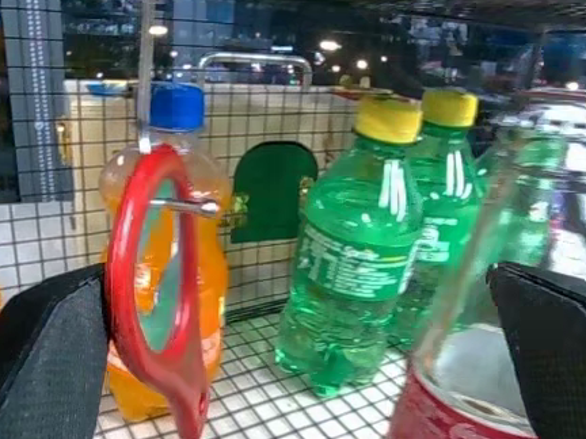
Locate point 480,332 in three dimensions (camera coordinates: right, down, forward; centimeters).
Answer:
(4.5, 2.7, 12.9)

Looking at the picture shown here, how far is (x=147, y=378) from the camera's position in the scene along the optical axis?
0.103 metres

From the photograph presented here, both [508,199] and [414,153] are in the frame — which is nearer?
[508,199]

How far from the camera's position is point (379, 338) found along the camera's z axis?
0.289 m

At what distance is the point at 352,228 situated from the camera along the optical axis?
26.0cm

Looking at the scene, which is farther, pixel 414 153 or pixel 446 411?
pixel 414 153

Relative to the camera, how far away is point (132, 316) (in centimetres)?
9.1

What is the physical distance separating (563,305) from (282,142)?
299mm

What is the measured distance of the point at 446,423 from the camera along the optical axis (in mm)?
131

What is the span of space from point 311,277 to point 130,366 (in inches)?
7.23

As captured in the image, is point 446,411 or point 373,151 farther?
point 373,151

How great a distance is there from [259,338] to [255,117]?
0.144m

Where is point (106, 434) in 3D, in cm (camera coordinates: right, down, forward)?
(-9.1, 10.5, 24.9)

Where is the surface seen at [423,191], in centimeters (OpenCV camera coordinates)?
(7.3, -1.5, 30.6)

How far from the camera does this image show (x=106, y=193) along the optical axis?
9.24 inches

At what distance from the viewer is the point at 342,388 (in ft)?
0.995

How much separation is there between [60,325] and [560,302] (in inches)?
2.90

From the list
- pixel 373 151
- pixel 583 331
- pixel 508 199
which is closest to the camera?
pixel 583 331

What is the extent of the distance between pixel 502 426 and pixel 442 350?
21 mm

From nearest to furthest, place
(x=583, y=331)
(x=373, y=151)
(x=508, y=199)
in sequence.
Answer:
(x=583, y=331) < (x=508, y=199) < (x=373, y=151)

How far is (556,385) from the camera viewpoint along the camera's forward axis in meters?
0.083

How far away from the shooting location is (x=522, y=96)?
127mm

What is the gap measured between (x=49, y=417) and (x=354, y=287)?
0.689 ft
